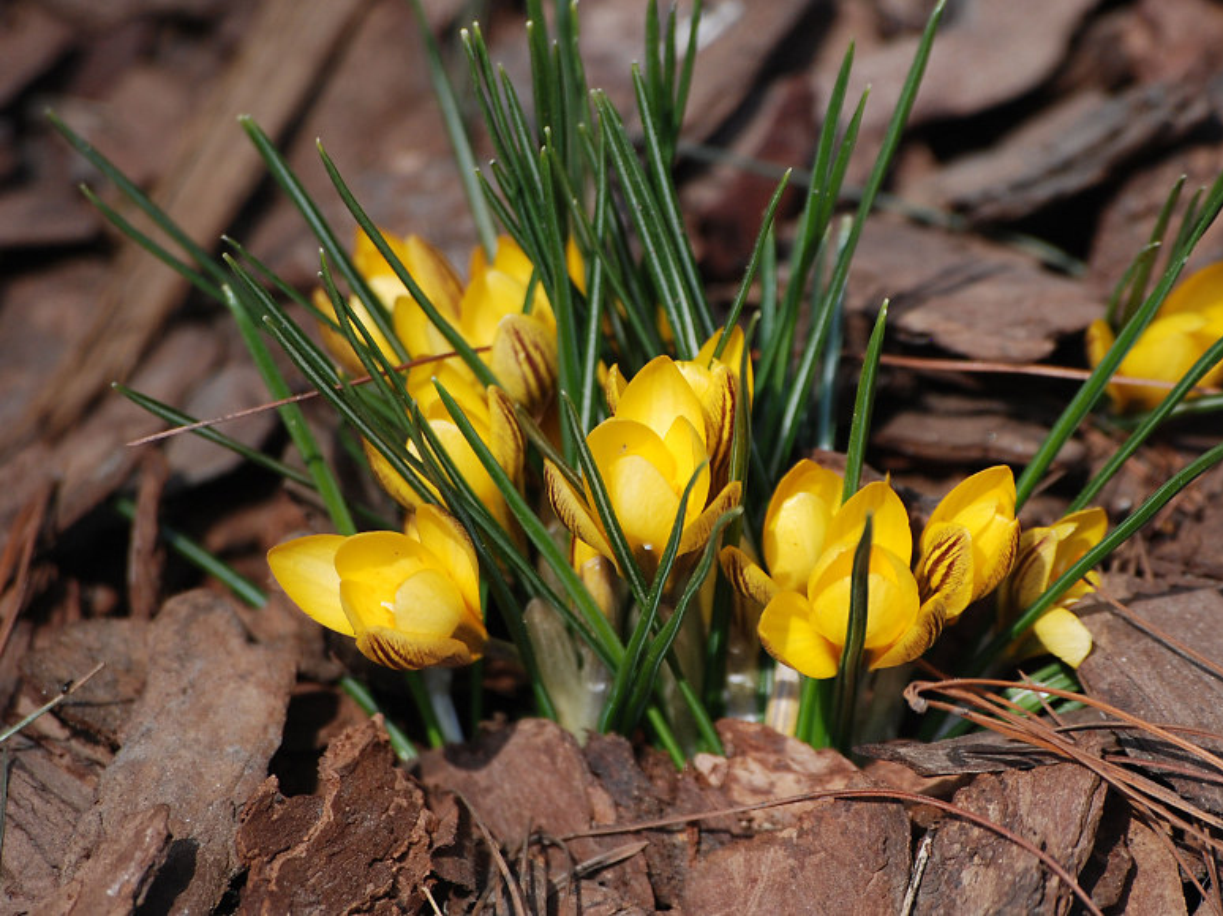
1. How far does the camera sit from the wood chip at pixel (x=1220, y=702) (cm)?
23.0 centimeters.
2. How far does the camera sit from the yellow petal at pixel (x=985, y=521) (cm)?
21.7 centimeters.
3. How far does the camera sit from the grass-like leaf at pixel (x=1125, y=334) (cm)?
23.1 centimeters.
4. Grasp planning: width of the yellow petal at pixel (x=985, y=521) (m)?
0.014 meters.
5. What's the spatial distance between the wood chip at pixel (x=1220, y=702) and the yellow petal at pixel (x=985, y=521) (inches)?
2.2 inches.
